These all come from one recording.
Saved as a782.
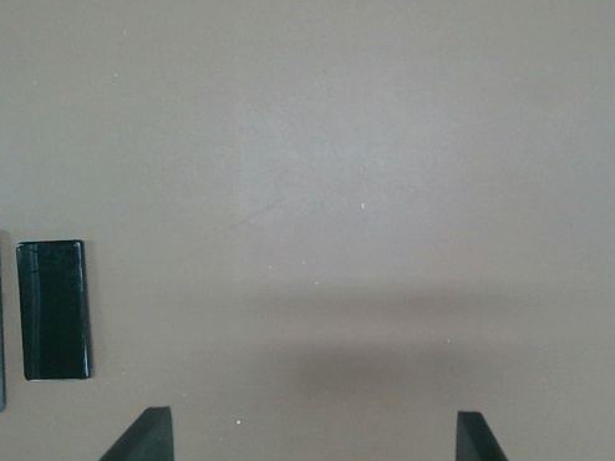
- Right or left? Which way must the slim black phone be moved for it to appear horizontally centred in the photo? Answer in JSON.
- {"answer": "right"}
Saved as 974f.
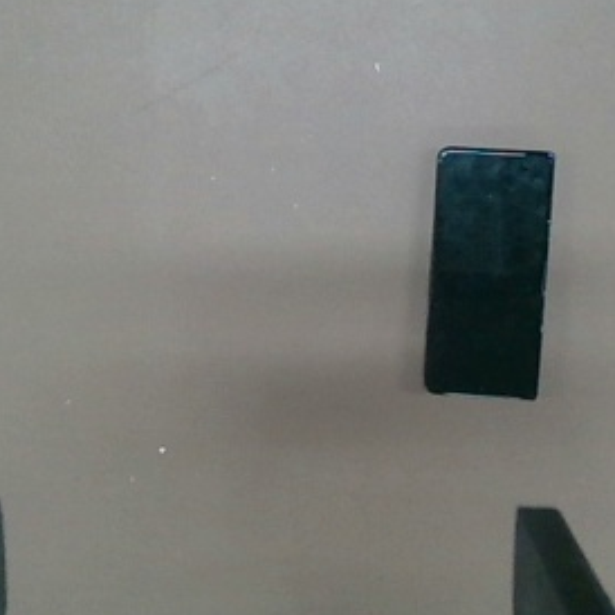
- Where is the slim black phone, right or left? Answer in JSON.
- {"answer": "right"}
